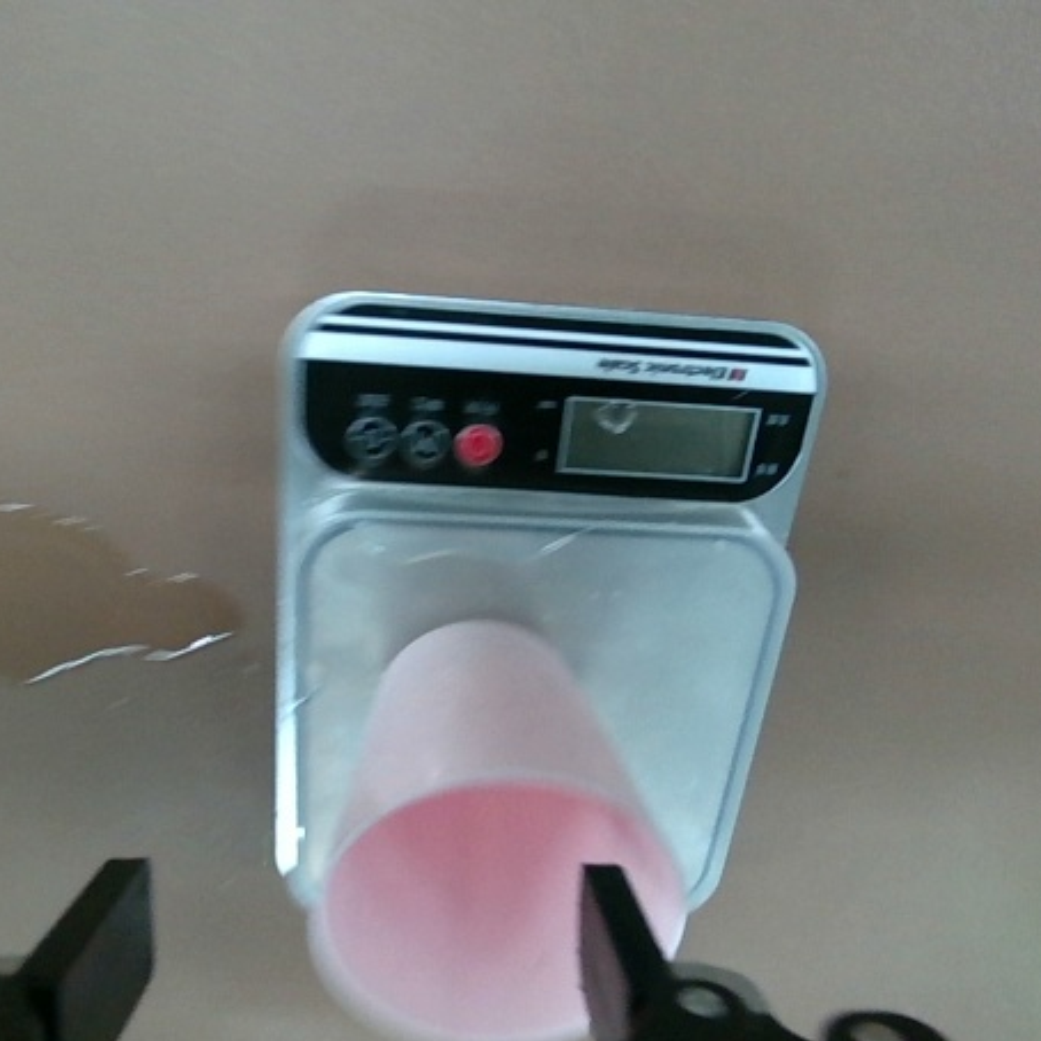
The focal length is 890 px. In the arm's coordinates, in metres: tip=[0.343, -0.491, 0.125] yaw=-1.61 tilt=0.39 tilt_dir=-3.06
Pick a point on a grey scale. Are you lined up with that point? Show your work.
Grey scale: pixel (372, 597)
Going straight down, the gripper lands at: (366, 796)
Gap right in the picture ≈ 0.002 m
Gap up in the picture ≈ 0.004 m
Picture right, in the arm's axes = (cos(yaw), sin(yaw)) = (cos(-1.61), sin(-1.61)) = (-0.039, -0.999)
Picture up, in the arm's axes = (-sin(yaw), cos(yaw)) = (0.999, -0.039)
Move = gap right × picture right + gap up × picture up = 0.002 × (-0.039, -0.999) + 0.004 × (0.999, -0.039) = (0.004, -0.002) m
Goal = tip + move = (0.343, -0.491) + (0.004, -0.002) = (0.347, -0.493) m
Length of the move = √(0.004² + (-0.002)²) = 0.004 m
Lined up (within 0.02 m)? 0.004 < 0.02, so yes
